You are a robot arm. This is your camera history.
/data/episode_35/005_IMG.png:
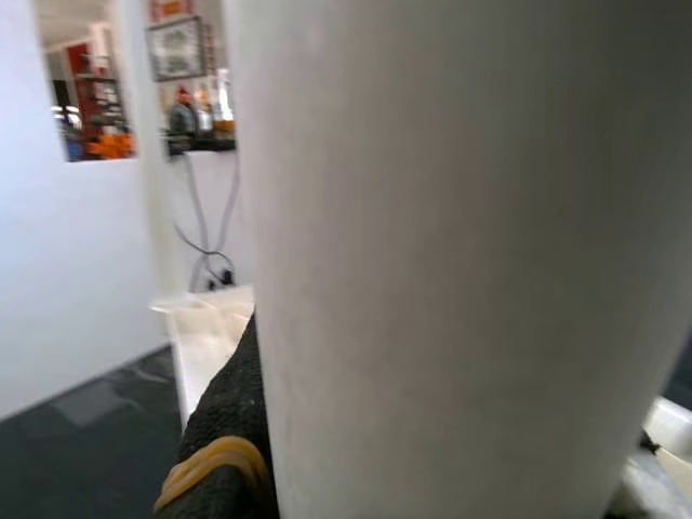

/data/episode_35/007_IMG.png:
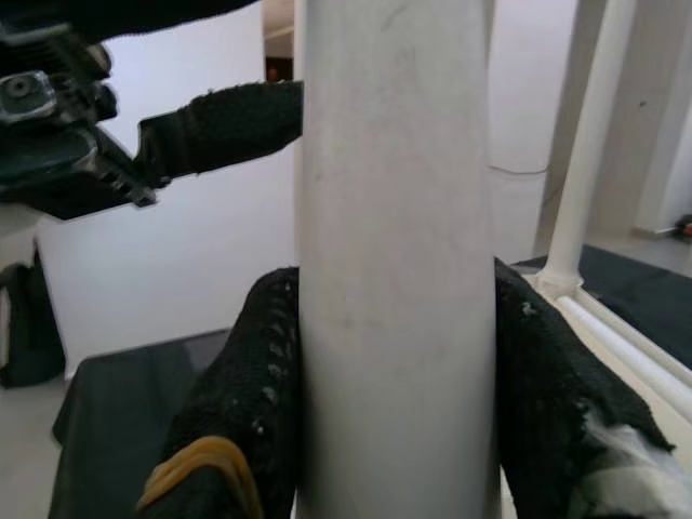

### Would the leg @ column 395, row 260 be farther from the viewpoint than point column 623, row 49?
no

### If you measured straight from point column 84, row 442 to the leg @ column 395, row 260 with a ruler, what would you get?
approx. 37.4 centimetres

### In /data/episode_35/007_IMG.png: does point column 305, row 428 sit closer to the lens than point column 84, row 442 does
yes

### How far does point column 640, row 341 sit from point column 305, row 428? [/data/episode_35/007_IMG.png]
approx. 47.3 centimetres

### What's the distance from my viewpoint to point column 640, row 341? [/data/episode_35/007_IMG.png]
approx. 43.1 centimetres

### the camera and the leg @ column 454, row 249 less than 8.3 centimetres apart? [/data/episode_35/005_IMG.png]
yes

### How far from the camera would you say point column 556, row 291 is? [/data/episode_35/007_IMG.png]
approx. 53.1 centimetres

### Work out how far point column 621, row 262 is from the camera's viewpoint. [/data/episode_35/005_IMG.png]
approx. 4.6 centimetres

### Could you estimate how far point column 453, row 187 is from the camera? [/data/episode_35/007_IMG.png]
approx. 6.4 centimetres

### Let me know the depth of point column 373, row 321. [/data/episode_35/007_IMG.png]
approx. 6.3 centimetres

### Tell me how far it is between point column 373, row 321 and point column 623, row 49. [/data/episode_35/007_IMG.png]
approx. 56.4 centimetres

